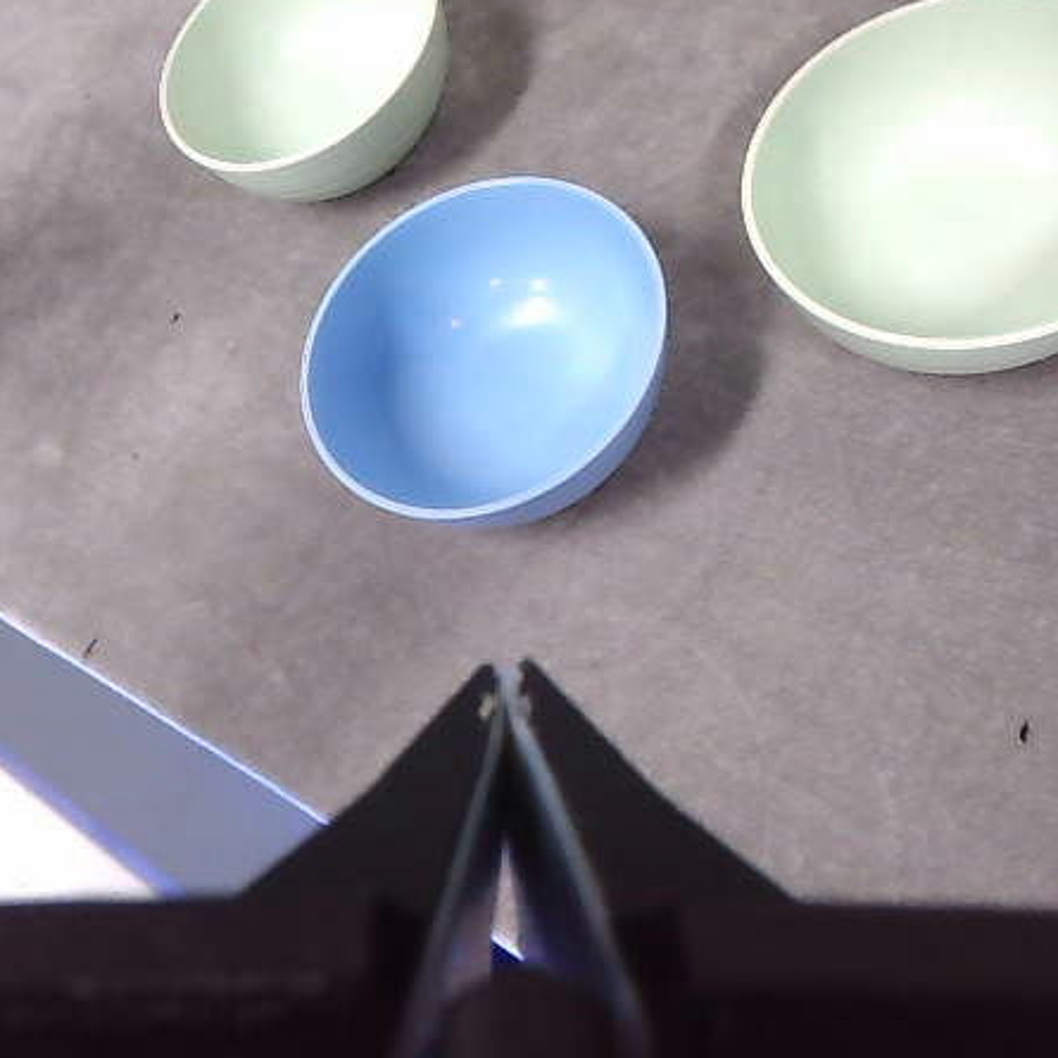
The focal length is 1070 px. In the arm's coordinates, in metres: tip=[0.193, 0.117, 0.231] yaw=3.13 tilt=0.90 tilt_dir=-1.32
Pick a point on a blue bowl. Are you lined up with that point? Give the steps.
Blue bowl: pixel (486, 343)
Spot straight below the gripper: (730, 910)
Gap right in the image: about -0.076 m
Gap up in the image: about 0.215 m
Image right, in the arm's axes = (cos(yaw), sin(yaw)) = (cos(3.13), sin(3.13)) = (-1.000, 0.012)
Image up, in the arm's axes = (-sin(yaw), cos(yaw)) = (-0.012, -1.000)
Move = gap right * image right + gap up * image up = -0.076 * (-1.000, 0.012) + 0.215 * (-0.012, -1.000) = (0.073, -0.216) m
Goal = tip + move = (0.193, 0.117) + (0.073, -0.216) = (0.266, -0.099) m
Distance to move = sqrt(0.073^2 + (-0.216)^2) = 0.228 m
Lined up (within 0.02 m)? 0.228 >= 0.02, so no
